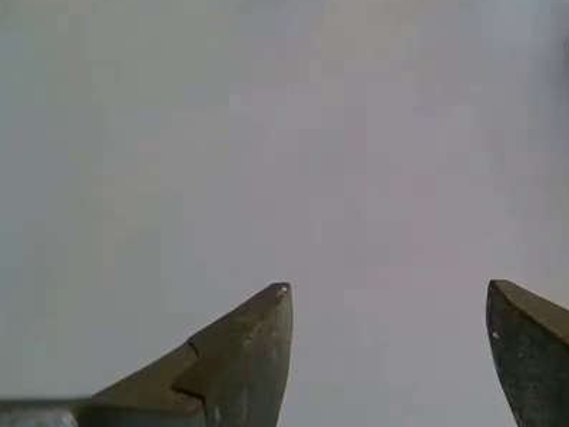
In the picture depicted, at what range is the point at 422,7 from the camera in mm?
423

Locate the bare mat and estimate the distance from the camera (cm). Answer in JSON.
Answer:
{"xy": [387, 291], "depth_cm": 30.3}

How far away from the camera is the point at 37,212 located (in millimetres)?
361

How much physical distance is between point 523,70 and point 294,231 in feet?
0.796

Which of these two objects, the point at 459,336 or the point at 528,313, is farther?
the point at 459,336

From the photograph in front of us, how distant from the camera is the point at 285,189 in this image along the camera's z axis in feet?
1.140

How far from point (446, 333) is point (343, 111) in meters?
0.192

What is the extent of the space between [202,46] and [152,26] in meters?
0.054

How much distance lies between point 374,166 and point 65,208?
22.9cm

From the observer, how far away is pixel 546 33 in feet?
1.294

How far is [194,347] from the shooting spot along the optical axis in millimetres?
73

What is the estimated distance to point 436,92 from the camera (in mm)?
376

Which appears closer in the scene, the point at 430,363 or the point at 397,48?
the point at 430,363

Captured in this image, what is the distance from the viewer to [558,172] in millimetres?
330

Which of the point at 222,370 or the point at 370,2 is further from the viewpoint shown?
the point at 370,2

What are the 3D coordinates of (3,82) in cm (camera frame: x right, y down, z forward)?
(-23.4, -11.0, 42.6)

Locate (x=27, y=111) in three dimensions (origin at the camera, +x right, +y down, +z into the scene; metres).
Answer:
(-0.206, -0.083, 0.408)

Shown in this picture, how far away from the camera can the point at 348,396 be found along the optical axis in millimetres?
275
